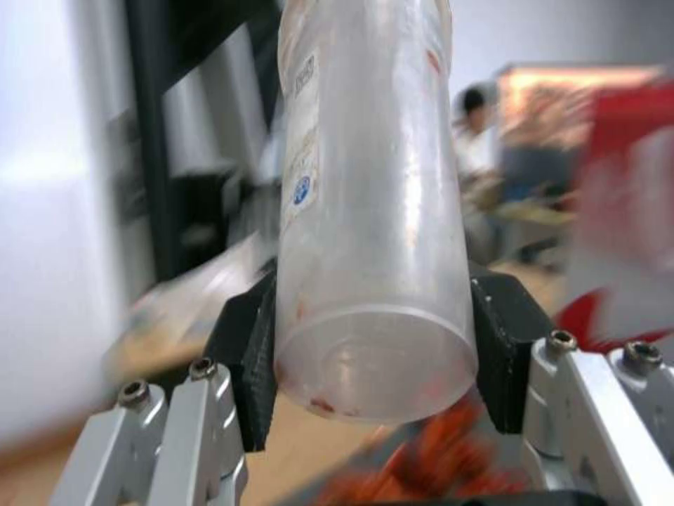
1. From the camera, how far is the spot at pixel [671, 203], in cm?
Roughly 35.6 centimetres.
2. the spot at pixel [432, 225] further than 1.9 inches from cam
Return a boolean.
True
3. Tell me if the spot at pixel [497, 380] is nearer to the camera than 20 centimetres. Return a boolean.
True
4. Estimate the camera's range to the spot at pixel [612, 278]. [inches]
Somewhere near 16.1 inches.
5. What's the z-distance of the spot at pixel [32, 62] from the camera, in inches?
It's roughly 14.6 inches from the lens.
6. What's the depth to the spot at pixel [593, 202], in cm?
Depth: 41.4 centimetres.
